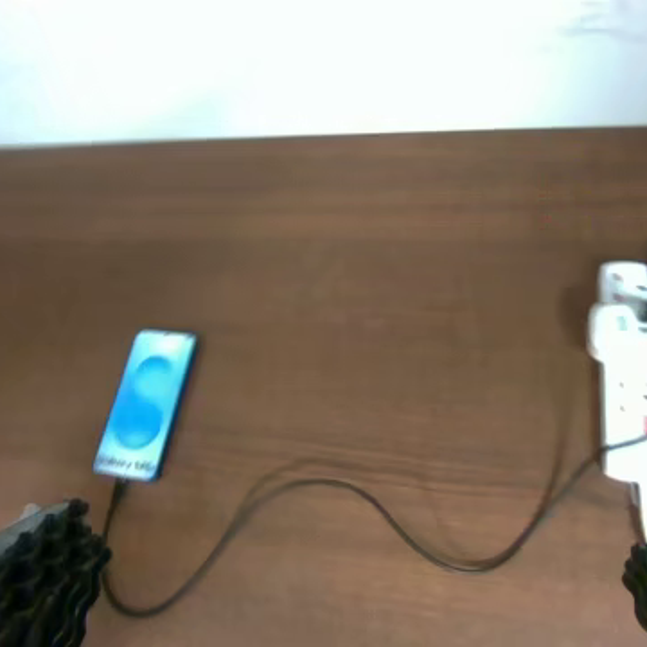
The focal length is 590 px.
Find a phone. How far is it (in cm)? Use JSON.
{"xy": [130, 457], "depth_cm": 59.2}
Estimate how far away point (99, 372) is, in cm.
64.6
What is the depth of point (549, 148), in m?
0.673
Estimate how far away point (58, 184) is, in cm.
77.2
